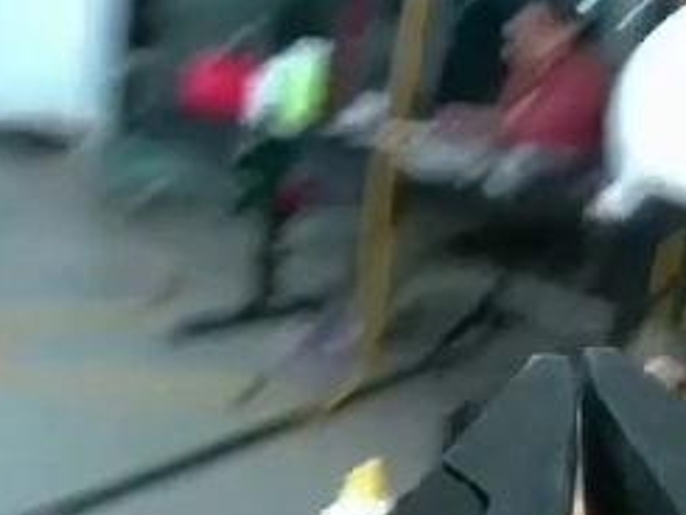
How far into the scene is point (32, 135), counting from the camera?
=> Somewhere near 4419 mm.
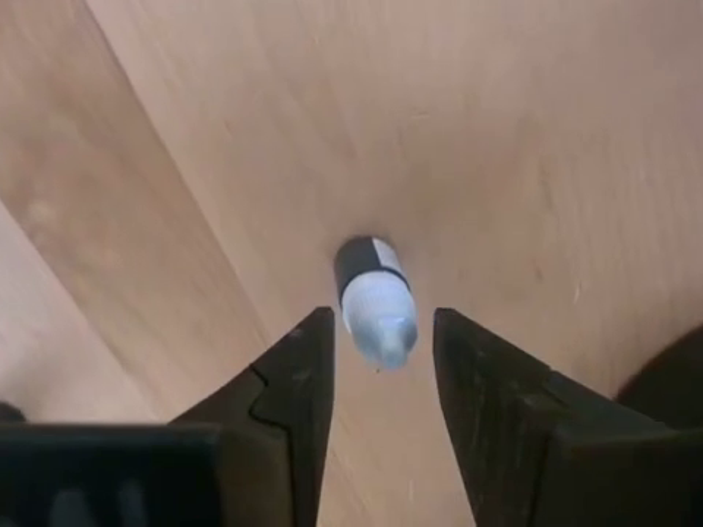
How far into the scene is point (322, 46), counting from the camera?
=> Somewhere near 117 mm.
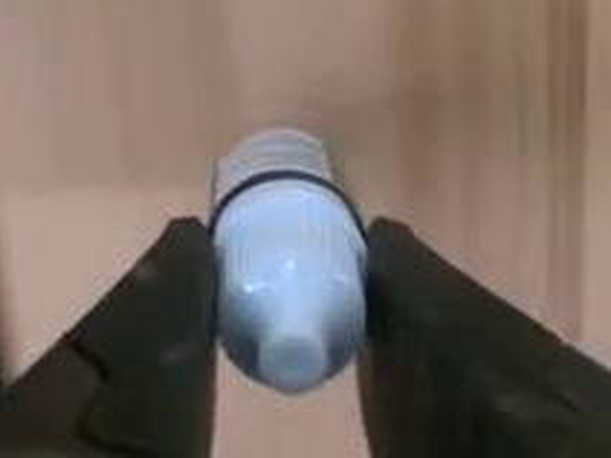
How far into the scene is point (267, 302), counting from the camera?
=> Somewhere near 89 mm.
